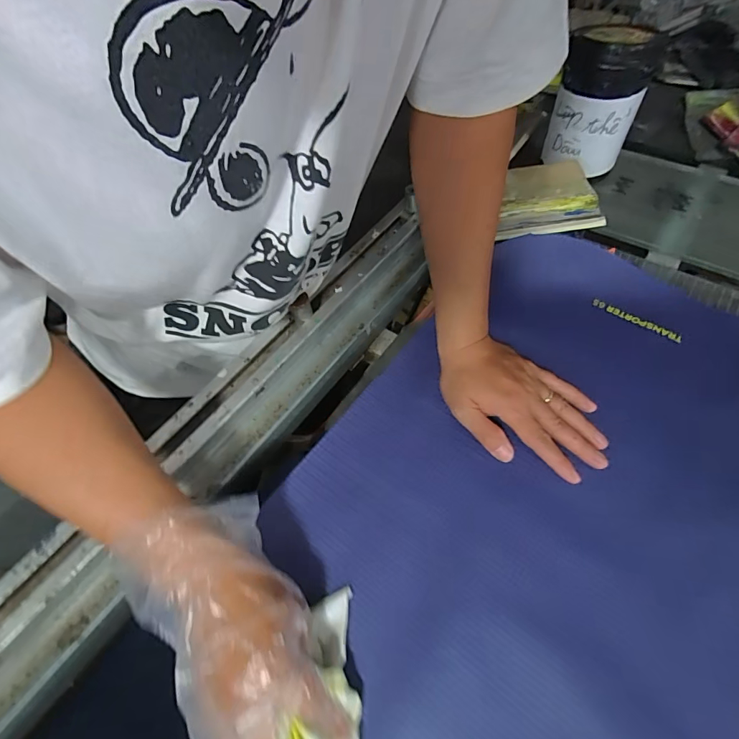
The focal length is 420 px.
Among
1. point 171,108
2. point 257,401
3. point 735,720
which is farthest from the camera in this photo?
point 257,401

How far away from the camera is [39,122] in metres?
0.18

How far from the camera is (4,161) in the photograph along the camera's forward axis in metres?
0.19

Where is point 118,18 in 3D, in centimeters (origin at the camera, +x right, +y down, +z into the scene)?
(-9.2, -12.9, 15.3)

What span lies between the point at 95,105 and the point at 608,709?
0.48 meters

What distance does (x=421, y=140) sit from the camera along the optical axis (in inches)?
13.76

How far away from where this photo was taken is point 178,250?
28.1 cm

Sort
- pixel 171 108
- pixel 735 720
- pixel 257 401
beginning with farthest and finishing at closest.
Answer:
pixel 257 401
pixel 735 720
pixel 171 108

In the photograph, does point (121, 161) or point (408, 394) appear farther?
point (408, 394)

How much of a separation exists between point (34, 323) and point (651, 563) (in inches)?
19.60

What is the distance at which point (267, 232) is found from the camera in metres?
0.33

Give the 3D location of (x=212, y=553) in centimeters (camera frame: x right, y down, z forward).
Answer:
(-11.0, 12.8, 29.0)

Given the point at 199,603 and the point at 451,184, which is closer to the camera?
the point at 199,603

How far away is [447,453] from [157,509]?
0.856ft

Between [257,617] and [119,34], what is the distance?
32.3cm

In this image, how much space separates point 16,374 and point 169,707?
11.71 inches

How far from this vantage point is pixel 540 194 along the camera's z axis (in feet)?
1.77

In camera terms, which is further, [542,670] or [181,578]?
[542,670]

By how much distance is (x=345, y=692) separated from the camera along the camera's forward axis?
29.8 centimetres

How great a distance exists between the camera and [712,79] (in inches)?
25.60

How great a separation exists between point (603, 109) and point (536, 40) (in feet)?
1.07

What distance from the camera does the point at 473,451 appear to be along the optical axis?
0.41 meters

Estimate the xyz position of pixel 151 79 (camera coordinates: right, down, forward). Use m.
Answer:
(-0.091, -0.121, 0.174)
